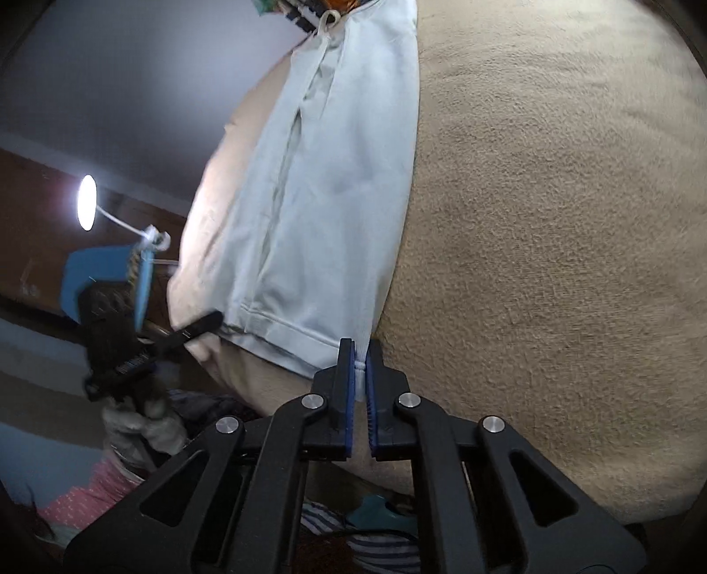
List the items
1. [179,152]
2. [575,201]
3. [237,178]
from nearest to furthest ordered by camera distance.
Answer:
1. [575,201]
2. [237,178]
3. [179,152]

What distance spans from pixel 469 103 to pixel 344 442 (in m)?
0.165

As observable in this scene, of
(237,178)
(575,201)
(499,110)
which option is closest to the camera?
(575,201)

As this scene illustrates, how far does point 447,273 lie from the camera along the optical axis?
11.5cm

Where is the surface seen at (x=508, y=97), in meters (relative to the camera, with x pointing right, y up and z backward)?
(0.080, 0.095, -0.102)

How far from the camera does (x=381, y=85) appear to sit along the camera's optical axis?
0.544 ft

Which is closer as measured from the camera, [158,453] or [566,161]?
[566,161]

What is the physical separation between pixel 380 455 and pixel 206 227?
1.309 ft

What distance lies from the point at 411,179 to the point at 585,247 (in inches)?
3.74

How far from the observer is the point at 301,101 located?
0.242 metres

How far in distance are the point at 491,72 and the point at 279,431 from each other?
19.5 cm

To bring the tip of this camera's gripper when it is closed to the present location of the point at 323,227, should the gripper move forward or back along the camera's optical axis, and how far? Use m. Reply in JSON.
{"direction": "forward", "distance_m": 0.042}

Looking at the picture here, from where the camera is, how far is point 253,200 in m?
0.250

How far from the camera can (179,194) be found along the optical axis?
1.347m

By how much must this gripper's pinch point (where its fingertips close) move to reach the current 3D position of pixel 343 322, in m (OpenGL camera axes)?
(-0.008, 0.013, -0.014)

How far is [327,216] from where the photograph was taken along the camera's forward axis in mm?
171

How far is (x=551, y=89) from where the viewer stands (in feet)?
0.285

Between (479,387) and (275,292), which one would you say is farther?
(275,292)

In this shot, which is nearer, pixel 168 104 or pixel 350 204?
pixel 350 204

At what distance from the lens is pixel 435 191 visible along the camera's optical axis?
12.6cm

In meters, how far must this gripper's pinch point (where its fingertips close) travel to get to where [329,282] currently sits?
0.047

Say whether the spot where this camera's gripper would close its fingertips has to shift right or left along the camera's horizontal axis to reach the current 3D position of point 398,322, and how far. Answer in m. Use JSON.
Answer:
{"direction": "right", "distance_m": 0.019}

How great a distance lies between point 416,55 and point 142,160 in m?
1.443

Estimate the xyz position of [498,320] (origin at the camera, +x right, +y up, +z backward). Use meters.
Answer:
(0.056, -0.017, -0.096)

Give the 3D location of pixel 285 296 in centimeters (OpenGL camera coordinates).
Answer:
(-4.7, -1.2, -17.9)

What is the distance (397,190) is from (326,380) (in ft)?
0.339

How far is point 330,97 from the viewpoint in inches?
7.90
